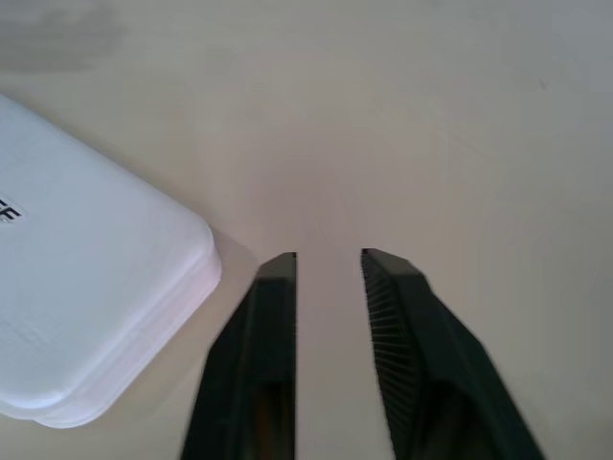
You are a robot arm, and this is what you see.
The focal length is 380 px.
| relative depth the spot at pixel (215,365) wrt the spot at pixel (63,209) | -8 cm |
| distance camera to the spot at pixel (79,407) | 12 cm |
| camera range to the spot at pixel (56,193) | 15 cm |
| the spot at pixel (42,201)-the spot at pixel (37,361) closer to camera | the spot at pixel (37,361) |
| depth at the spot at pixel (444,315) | 7 cm |
